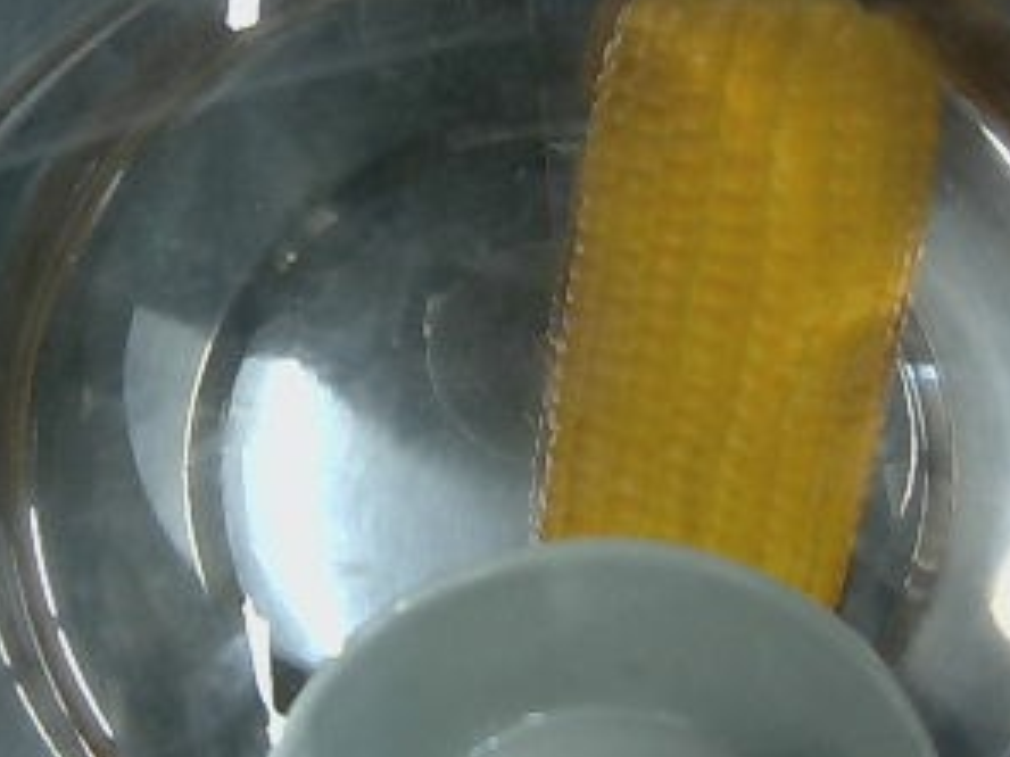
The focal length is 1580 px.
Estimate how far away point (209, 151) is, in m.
0.247
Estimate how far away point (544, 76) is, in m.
0.256
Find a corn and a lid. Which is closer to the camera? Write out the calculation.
Corn: at (759, 172), depth ≈ 21.6 cm
Lid: at (69, 342), depth ≈ 24.9 cm
Depths: 21.6 < 24.9
Answer: corn
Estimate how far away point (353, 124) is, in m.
0.260
